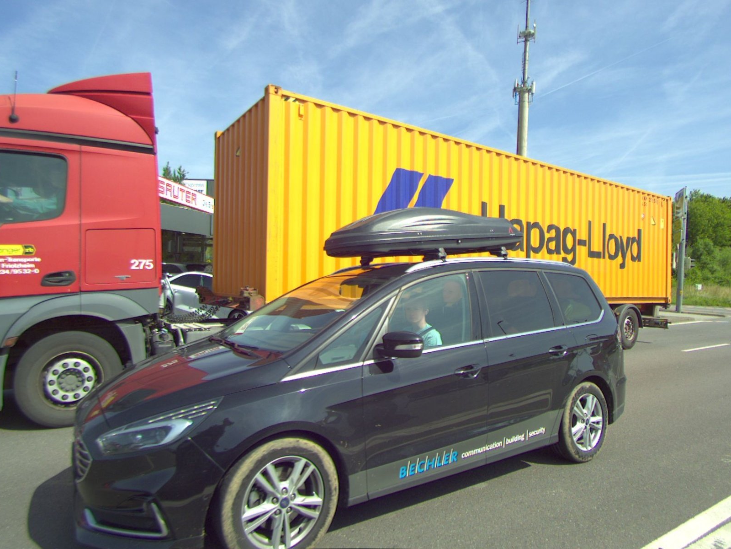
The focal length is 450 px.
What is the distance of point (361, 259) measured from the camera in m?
6.80

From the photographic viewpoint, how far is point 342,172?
6.61 meters

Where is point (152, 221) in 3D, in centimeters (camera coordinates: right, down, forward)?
(-247, -59, 519)

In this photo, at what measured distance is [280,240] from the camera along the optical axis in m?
7.11

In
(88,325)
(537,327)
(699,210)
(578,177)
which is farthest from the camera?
(699,210)

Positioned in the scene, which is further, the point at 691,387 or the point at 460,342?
the point at 691,387

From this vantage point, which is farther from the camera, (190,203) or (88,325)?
(190,203)

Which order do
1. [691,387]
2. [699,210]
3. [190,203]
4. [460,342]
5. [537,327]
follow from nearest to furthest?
[460,342]
[537,327]
[190,203]
[691,387]
[699,210]

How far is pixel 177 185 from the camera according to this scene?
537 centimetres

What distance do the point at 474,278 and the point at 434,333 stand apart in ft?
2.19

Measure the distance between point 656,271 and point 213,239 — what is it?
12.3m

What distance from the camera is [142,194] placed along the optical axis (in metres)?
5.18

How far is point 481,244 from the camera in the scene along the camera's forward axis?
4.06m

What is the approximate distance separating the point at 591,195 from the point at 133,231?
32.2ft

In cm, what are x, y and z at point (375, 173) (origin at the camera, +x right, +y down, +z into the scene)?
(16, -149, 693)

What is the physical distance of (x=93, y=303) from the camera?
4.89 m

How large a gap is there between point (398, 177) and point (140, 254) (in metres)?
3.98

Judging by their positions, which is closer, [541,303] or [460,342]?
[460,342]

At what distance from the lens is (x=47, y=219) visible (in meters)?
4.74

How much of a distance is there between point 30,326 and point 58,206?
4.01 ft

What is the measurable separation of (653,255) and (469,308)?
1127 cm

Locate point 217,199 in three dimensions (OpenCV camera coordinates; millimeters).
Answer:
(-1852, -898, 5612)

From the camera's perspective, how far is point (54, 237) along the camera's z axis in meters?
4.70
